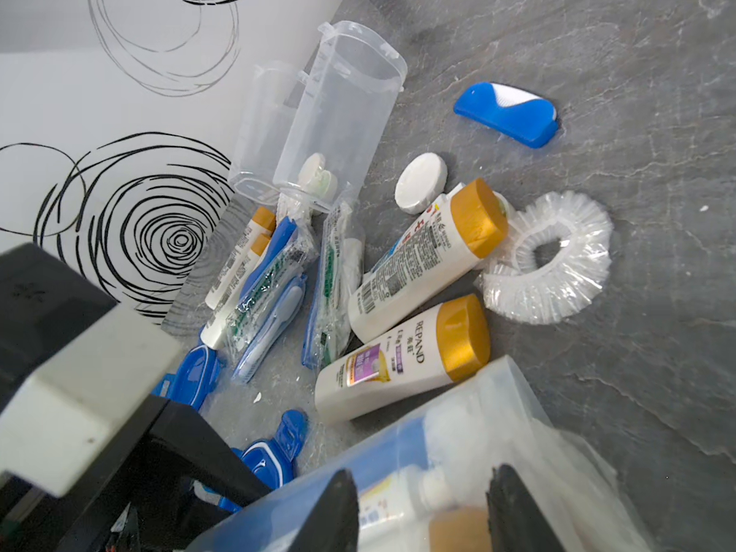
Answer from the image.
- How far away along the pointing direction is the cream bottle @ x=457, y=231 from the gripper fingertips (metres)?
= 0.137
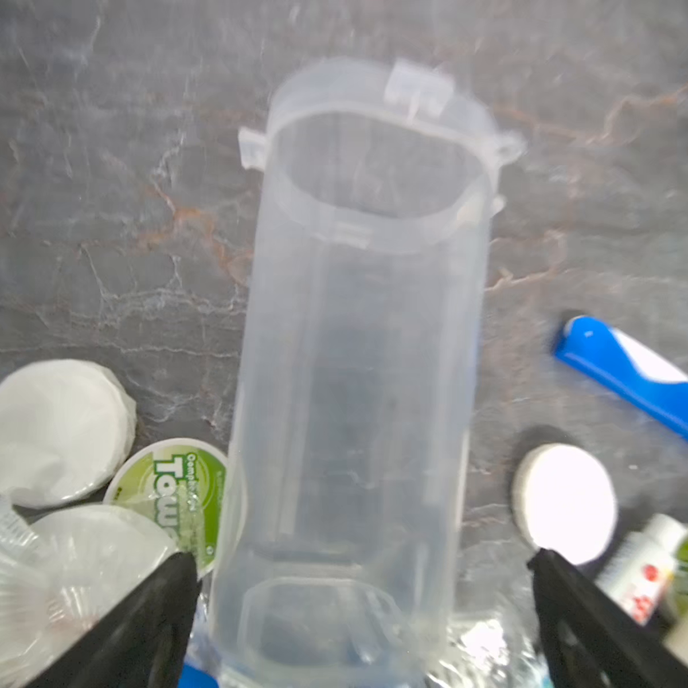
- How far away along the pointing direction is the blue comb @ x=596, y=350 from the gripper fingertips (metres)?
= 0.104
